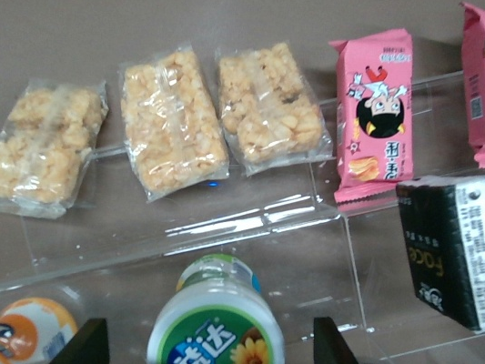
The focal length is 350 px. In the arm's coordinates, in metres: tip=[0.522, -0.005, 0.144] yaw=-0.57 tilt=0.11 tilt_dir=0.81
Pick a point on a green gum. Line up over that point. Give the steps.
Green gum: at (216, 348)
Spot straight below the gripper: (214, 321)
Error right in the image ≈ 0.002 m
Error up in the image ≈ -0.005 m
Image right, in the arm's axes = (cos(yaw), sin(yaw)) = (cos(-0.57), sin(-0.57)) = (0.842, -0.540)
Image up, in the arm's axes = (-sin(yaw), cos(yaw)) = (0.540, 0.842)
Move = error right × image right + error up × image up = 0.002 × (0.842, -0.540) + (-0.005) × (0.540, 0.842) = (-0.001, -0.005) m
Target = tip + move = (0.522, -0.005) + (-0.001, -0.005) = (0.521, -0.010) m
Length of the move = √((-0.001)² + (-0.005)²) = 0.005 m
Lined up to begin with (within 0.02 m)? 0.005 < 0.02, so yes
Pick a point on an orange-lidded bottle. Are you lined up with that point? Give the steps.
Orange-lidded bottle: at (9, 341)
Spot straight below the gripper: (214, 321)
Error right in the image ≈ -0.096 m
Error up in the image ≈ -0.011 m
Image right, in the arm's axes = (cos(yaw), sin(yaw)) = (cos(-0.57), sin(-0.57)) = (0.842, -0.540)
Image up, in the arm's axes = (-sin(yaw), cos(yaw)) = (0.540, 0.842)
Move = error right × image right + error up × image up = -0.096 × (0.842, -0.540) + (-0.011) × (0.540, 0.842) = (-0.087, 0.043) m
Target = tip + move = (0.522, -0.005) + (-0.087, 0.043) = (0.435, 0.038) m
Length of the move = √((-0.087)² + 0.043²) = 0.097 m
Lined up (within 0.02 m)? 0.097 ≥ 0.02, so no
